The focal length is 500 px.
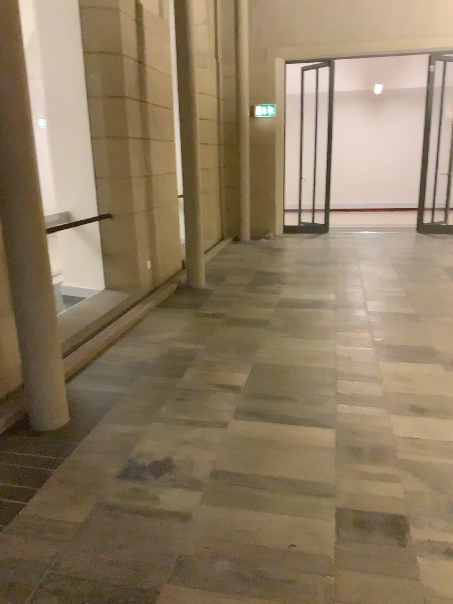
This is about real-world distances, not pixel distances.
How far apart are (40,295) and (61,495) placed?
105 centimetres

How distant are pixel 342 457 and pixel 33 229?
2007mm

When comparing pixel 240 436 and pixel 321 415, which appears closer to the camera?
pixel 240 436

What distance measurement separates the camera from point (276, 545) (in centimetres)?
200

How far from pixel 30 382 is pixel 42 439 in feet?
1.08

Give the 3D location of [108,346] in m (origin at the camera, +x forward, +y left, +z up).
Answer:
(4.09, 0.95, -0.42)

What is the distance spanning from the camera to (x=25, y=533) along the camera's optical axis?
6.82 feet

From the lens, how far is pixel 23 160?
2.58m

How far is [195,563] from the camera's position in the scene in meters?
1.91

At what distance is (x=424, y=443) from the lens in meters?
2.67

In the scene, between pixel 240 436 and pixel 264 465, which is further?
pixel 240 436

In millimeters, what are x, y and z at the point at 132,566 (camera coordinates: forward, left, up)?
(1901, 353, -1023)

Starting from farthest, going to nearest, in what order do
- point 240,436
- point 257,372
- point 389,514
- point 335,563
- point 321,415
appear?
point 257,372
point 321,415
point 240,436
point 389,514
point 335,563

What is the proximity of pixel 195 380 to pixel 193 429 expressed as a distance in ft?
2.13

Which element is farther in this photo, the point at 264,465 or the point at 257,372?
the point at 257,372

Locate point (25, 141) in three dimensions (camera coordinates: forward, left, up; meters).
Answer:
(2.54, 1.01, 0.78)

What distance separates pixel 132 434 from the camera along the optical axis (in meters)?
2.83

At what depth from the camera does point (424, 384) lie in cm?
337

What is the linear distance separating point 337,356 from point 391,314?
121cm

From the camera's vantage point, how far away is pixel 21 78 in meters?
2.49

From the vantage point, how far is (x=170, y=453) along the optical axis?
2.64 metres

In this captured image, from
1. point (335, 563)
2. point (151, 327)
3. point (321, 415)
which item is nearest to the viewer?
point (335, 563)

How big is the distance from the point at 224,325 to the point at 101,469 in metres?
2.22
